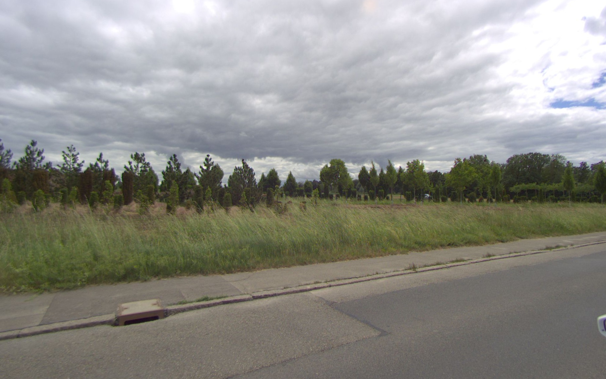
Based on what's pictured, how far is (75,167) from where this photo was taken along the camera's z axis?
2754 centimetres

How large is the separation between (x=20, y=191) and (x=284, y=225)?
900 inches

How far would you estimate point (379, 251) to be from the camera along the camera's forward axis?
26.4ft

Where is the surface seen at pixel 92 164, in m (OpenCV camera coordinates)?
(-17.54, -1.98, 26.70)

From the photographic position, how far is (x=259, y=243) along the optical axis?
7383mm

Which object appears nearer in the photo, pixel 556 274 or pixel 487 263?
pixel 556 274

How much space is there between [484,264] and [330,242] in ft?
11.3

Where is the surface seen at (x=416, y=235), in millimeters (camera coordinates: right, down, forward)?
(3263, 1265, 9288)

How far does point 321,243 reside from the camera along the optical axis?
26.4 ft

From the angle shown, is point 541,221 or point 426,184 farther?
point 426,184

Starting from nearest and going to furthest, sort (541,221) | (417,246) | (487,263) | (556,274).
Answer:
(556,274) → (487,263) → (417,246) → (541,221)

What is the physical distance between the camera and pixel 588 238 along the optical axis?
11.2 meters

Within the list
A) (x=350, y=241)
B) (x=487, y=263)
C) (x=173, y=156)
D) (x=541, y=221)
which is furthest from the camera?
(x=173, y=156)

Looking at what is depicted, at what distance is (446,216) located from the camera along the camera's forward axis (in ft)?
44.7

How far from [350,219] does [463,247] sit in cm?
321

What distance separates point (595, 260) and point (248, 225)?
8.22m

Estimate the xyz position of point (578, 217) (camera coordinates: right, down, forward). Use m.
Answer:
(12.72, 1.24, 14.98)

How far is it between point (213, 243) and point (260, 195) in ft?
65.8

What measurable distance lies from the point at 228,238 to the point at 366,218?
4.37 metres

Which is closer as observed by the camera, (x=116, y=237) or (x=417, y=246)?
(x=116, y=237)

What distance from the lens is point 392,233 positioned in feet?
30.0

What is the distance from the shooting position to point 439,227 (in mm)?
10346

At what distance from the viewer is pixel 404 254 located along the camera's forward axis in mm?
7779
